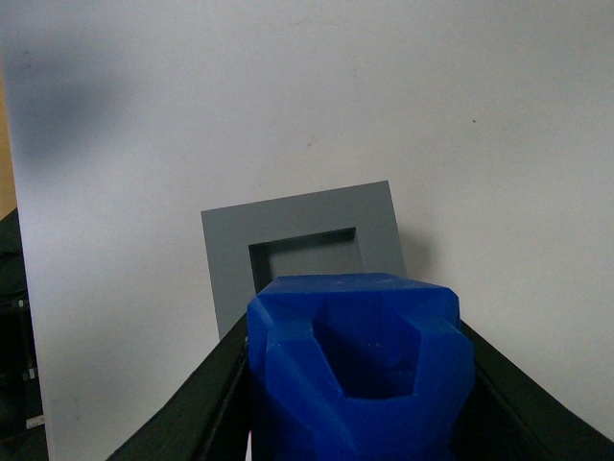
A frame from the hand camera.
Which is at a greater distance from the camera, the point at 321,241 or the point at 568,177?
the point at 568,177
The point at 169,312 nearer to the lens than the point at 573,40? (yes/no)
yes
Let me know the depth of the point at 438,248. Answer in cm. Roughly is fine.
approximately 26 cm
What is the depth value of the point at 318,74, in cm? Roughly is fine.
approximately 28 cm
